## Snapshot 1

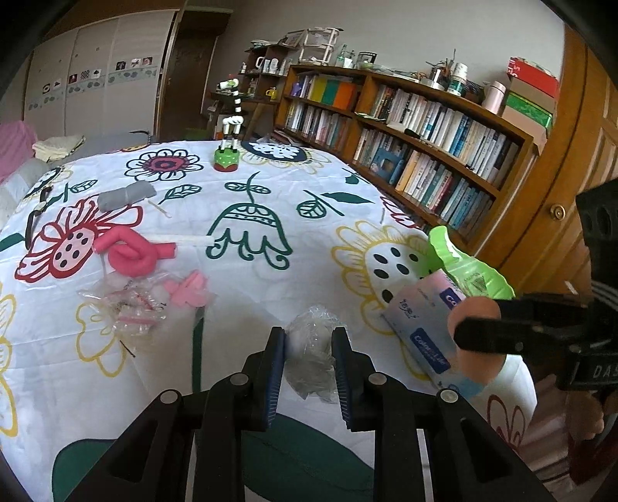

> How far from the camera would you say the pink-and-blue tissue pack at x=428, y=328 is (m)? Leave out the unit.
0.185
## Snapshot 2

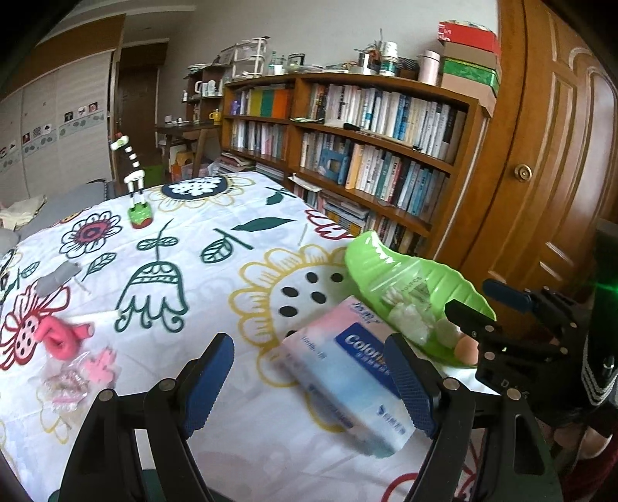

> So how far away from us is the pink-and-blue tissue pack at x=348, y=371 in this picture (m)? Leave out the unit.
0.161
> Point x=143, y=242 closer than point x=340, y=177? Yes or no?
yes
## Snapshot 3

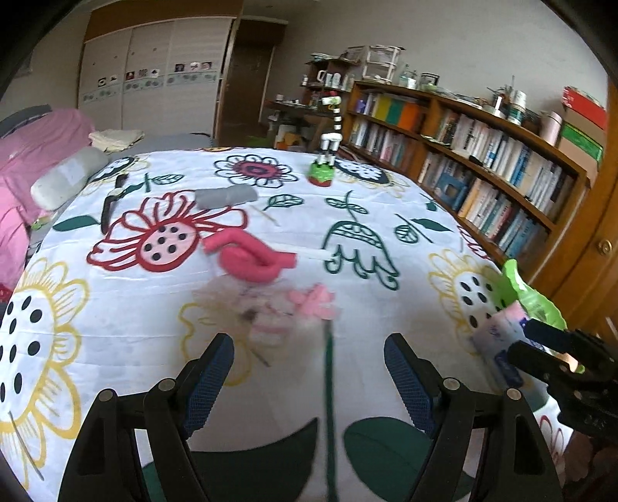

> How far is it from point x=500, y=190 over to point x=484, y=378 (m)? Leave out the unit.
0.944
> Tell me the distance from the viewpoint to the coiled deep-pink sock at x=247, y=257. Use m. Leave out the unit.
0.210
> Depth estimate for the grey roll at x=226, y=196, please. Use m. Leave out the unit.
0.279
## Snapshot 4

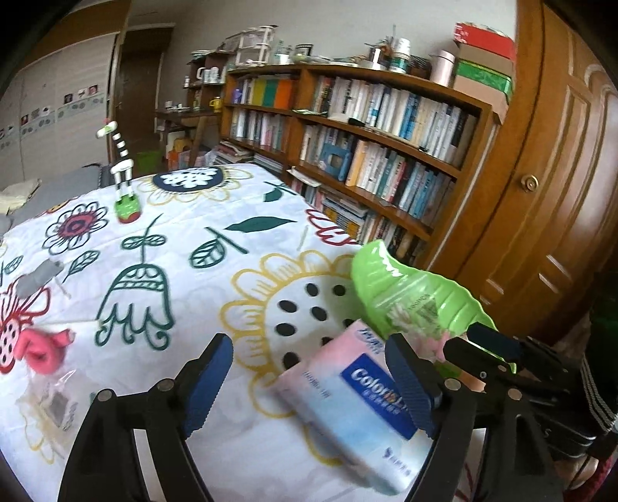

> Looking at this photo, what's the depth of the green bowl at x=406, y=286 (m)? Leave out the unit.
0.286
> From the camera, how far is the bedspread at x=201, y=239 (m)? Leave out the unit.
0.294
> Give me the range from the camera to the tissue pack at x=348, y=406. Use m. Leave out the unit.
0.138
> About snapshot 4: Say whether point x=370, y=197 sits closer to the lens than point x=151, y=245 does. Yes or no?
no
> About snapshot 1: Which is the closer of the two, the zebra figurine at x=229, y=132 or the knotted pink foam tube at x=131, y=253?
knotted pink foam tube
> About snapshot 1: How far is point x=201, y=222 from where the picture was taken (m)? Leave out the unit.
0.253
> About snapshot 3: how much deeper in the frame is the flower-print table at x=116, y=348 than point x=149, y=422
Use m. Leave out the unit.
0.083
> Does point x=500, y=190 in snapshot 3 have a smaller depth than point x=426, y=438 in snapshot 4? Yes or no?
no
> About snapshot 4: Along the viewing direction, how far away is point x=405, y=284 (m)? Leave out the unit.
0.287
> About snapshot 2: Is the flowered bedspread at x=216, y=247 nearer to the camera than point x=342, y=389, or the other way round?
point x=342, y=389
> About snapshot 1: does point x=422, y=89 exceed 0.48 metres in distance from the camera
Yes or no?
yes
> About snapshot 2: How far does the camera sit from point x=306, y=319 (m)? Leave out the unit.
0.254
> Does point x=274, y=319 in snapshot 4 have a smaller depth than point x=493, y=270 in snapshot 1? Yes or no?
yes
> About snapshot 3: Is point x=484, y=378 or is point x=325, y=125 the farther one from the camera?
point x=325, y=125
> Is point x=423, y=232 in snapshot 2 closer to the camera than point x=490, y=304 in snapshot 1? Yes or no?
no
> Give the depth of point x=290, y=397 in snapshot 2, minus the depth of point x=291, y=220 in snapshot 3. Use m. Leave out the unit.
-0.111
